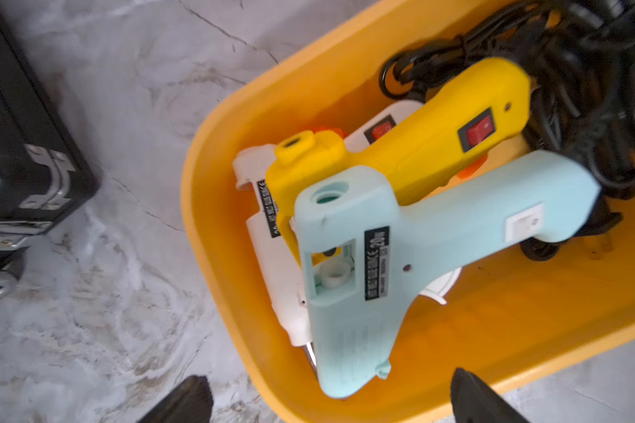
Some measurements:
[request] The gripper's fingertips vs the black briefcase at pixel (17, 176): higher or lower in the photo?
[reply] lower
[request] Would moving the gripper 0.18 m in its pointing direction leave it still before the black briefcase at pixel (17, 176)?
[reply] no
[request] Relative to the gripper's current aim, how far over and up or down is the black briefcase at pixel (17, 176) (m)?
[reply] 0.177 m to the left; 0.044 m up
